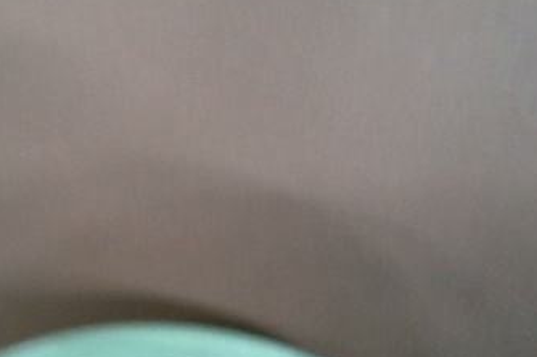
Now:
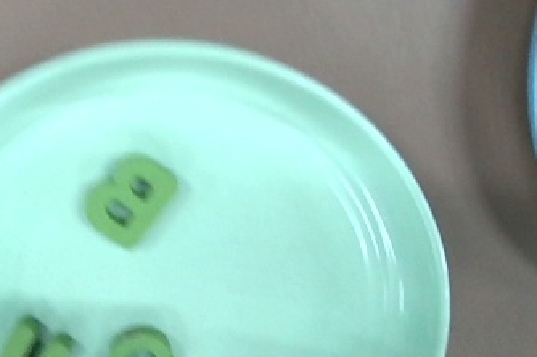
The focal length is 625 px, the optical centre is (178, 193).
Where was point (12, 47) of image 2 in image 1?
[31, 273]
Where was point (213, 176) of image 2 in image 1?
out of view
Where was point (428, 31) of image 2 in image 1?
[522, 322]
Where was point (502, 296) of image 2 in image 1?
out of view
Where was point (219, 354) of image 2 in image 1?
out of view
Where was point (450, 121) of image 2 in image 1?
out of view
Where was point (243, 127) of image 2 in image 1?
out of view
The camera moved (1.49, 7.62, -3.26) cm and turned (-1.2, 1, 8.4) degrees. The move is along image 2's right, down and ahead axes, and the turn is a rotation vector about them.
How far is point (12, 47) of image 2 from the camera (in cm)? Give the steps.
Same point in image 1: (31, 273)
Lens distortion: small
Without the rotation = (31, 273) rotated by (1.2, -1, -8.4) degrees = (32, 281)
Parallax in y = 281 − 47 = 234 px
Pixels from centre = 281 − 193 = 88 px
Depth = (focal length × move down − pixels from centre × move ahead) / parallax = (625 × 7.62 − 88 × (-3.26)) / 234 = (4762.5 − (-286.88)) / 234 = 5049.38 / 234 = 21.6 cm
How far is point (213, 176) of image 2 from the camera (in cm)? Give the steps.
Same point in image 1: out of view, so can't triangulate
Depth by eye ≈ 22.3 cm
